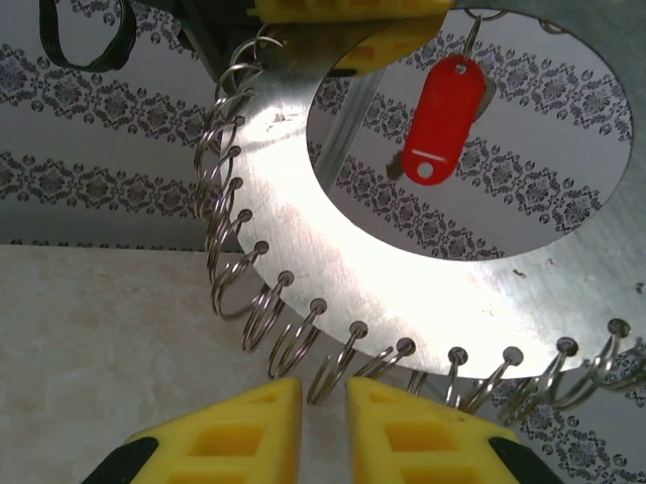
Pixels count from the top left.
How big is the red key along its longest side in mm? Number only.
47

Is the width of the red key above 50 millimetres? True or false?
False

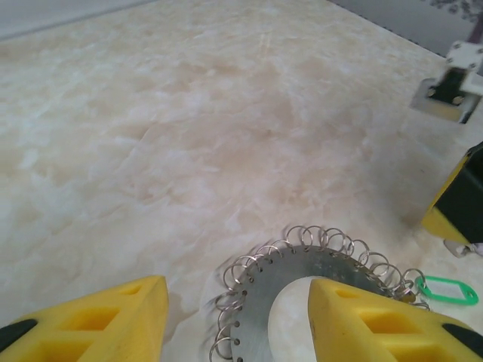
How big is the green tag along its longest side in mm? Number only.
50

